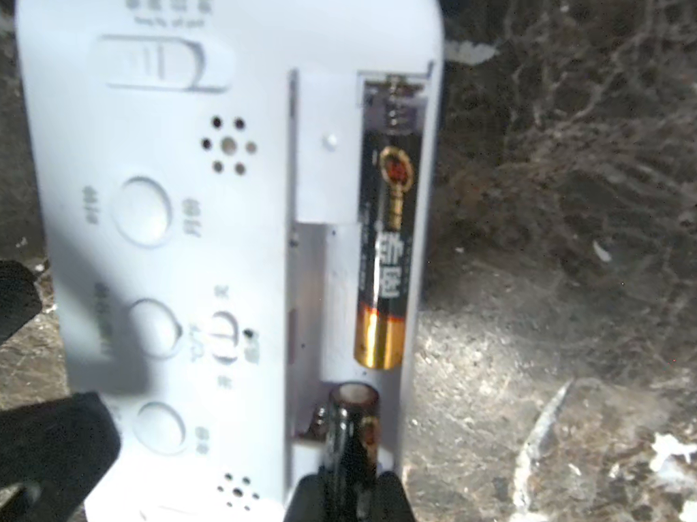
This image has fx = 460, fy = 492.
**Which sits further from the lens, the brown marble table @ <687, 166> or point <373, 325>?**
The brown marble table @ <687, 166>.

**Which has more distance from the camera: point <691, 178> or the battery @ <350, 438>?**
Point <691, 178>.

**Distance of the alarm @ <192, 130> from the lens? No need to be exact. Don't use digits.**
Eight centimetres.

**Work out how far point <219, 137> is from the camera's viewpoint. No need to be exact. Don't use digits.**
Eight centimetres.

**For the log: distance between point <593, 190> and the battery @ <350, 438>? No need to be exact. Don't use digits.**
Eight centimetres.

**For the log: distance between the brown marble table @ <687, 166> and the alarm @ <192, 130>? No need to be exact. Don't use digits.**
Eleven centimetres.

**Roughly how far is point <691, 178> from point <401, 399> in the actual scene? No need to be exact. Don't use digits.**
Eight centimetres.

